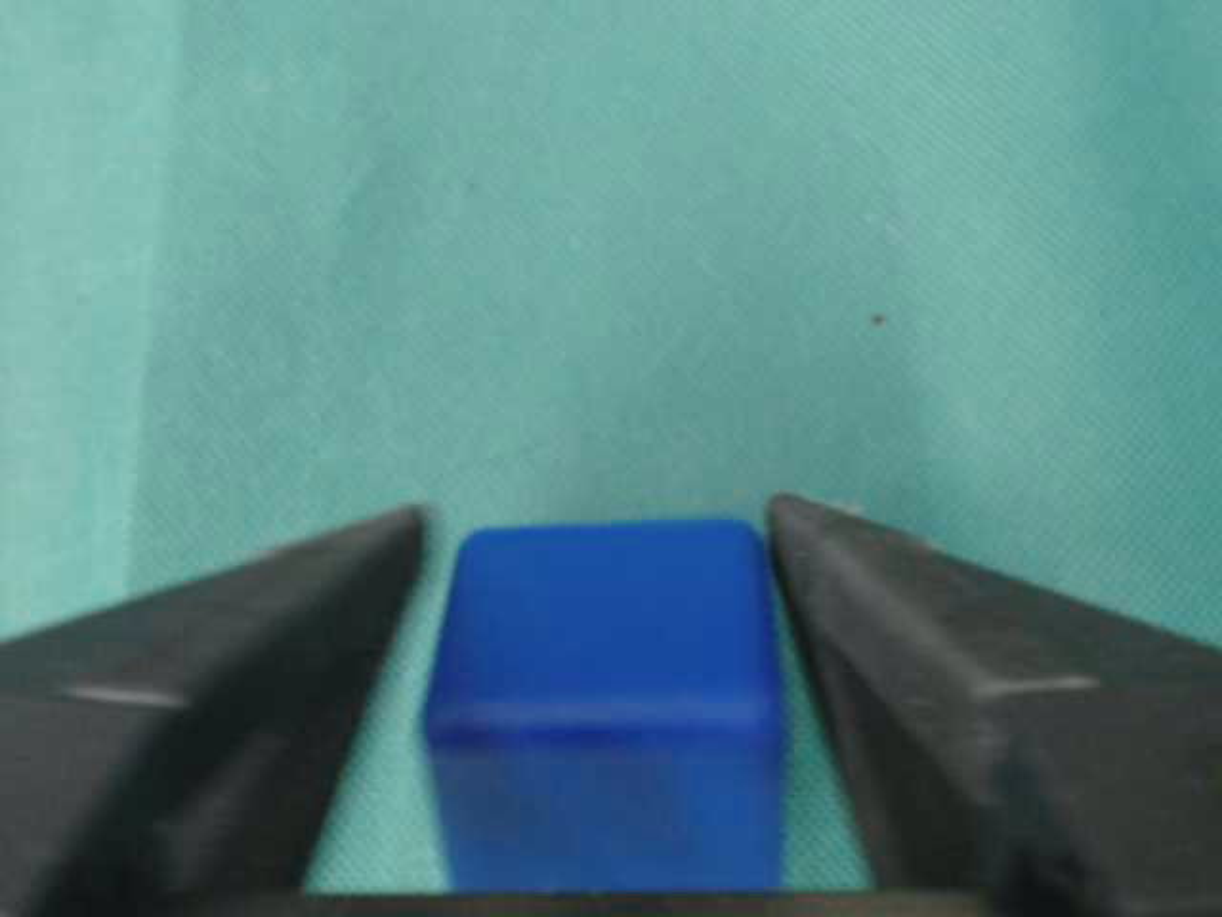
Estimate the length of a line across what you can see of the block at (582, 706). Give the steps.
True span ~ 3.6 cm
Opposite edges: (426, 709), (783, 703)
Span in pixels = sqrt((783 - 426)**2 + (709 - 703)**2) = 357 px
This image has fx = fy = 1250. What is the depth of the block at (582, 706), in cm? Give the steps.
Depth = focal length * true span / span in pixels = 1250 * 3.6 / 357 = 12.6 cm
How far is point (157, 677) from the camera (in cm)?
9.2
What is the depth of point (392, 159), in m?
0.21
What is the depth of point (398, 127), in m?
0.21
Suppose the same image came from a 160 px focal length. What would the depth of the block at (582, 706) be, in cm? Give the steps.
Depth = focal length * true span / span in pixels = 160 * 3.6 / 357 = 1.6 cm
